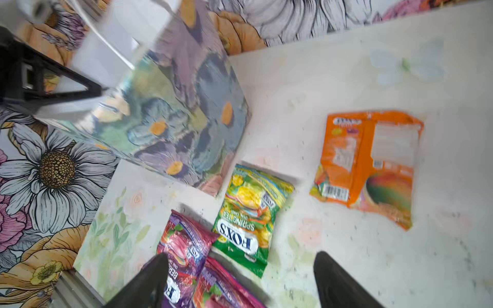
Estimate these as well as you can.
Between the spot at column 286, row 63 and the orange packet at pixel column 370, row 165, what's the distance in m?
0.301
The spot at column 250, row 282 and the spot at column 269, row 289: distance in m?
0.035
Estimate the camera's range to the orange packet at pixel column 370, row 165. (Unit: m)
0.253
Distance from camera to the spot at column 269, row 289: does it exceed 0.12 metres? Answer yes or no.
yes
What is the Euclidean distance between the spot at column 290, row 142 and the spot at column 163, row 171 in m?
0.242
